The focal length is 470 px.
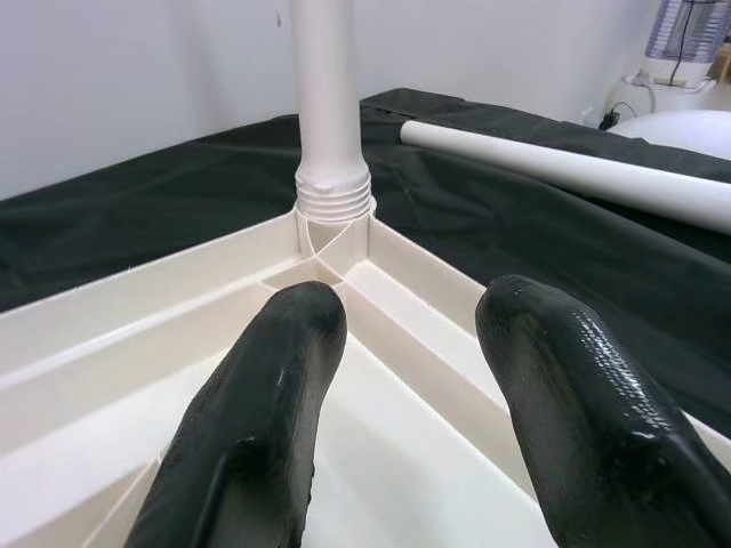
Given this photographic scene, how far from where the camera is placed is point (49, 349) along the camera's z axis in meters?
0.231

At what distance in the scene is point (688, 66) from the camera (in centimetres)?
119.9

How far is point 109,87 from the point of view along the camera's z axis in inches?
15.10

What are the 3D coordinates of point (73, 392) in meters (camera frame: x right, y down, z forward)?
(-0.136, 0.055, 0.211)

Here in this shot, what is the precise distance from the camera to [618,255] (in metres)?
0.312

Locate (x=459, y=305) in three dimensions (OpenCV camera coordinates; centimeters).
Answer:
(4.8, 1.8, 24.6)

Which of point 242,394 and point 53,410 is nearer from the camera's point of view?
point 242,394

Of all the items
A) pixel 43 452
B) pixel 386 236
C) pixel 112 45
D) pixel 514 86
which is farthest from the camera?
pixel 514 86

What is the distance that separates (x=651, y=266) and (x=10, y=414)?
360 mm

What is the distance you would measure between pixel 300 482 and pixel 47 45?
0.413 meters

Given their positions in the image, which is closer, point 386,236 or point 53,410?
point 53,410

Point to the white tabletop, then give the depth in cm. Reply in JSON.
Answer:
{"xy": [138, 344], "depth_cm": 22.6}

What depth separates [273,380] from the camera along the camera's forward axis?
2.48 inches

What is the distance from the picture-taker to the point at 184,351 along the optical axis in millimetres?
228

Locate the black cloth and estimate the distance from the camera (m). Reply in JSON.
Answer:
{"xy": [138, 218], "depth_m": 0.351}

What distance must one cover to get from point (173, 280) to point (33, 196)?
21.7 centimetres

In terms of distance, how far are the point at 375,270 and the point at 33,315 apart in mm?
178

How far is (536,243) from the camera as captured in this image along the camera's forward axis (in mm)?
324

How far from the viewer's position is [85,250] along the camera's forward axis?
0.316 meters

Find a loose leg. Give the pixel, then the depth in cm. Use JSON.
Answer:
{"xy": [571, 171], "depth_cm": 38.1}

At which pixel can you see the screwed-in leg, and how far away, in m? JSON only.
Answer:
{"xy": [329, 103], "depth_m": 0.251}
